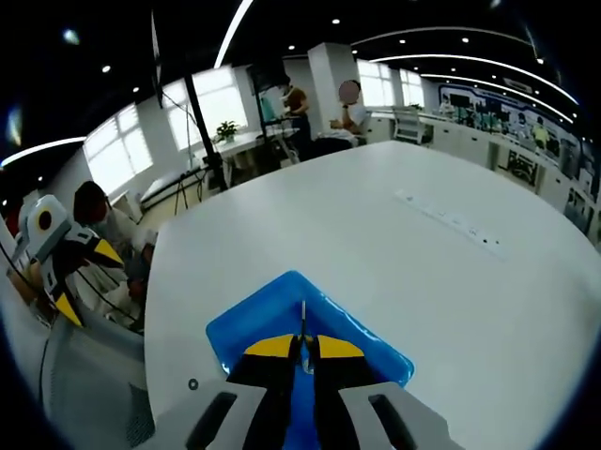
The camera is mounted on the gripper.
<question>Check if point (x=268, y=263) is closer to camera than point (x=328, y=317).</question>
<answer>Nope.</answer>
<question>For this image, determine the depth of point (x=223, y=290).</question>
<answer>Point (x=223, y=290) sits about 28.8 centimeters away.</answer>
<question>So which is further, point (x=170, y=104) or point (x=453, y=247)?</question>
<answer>That would be point (x=170, y=104).</answer>
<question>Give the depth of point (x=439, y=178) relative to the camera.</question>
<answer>Depth: 47.4 centimeters.</answer>
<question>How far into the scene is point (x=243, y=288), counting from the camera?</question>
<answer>Roughly 28.5 centimeters.</answer>
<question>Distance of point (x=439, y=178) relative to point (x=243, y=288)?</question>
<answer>It's about 59.0 centimeters.</answer>
